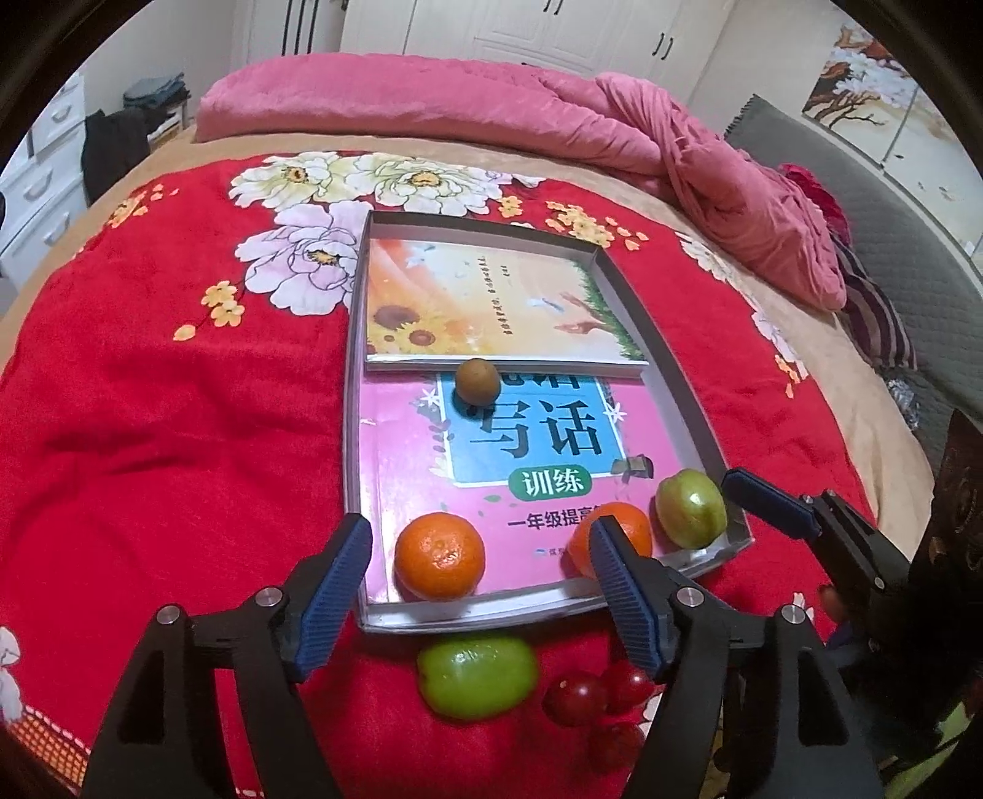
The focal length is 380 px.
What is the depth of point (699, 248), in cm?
45.9
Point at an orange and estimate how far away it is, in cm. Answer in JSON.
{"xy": [439, 556], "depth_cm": 14.1}
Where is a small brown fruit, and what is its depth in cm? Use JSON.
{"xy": [478, 381], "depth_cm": 20.8}
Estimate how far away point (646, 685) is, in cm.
14.4
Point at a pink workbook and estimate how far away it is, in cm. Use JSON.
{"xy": [418, 466], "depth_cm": 19.3}
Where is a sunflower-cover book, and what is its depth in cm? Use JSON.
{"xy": [491, 300], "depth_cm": 26.9}
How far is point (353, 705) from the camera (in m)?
0.121
